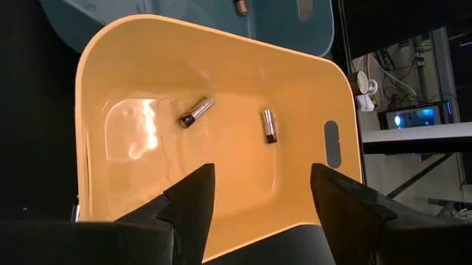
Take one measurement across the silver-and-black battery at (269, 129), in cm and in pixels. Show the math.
True span ~ 5.0 cm
Endpoints: (267, 109), (272, 143)
Span in pixels = sqrt((272 - 267)**2 + (143 - 109)**2) = 34 px
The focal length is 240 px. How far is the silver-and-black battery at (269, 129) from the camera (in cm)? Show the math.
Depth = focal length * true span / span in pixels = 240 * 5.0 / 34 = 35.3 cm
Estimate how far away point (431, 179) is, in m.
2.544
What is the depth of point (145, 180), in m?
0.248
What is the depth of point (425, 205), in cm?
241.5
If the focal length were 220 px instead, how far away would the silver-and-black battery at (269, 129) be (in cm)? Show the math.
Depth = focal length * true span / span in pixels = 220 * 5.0 / 34 = 32.4 cm
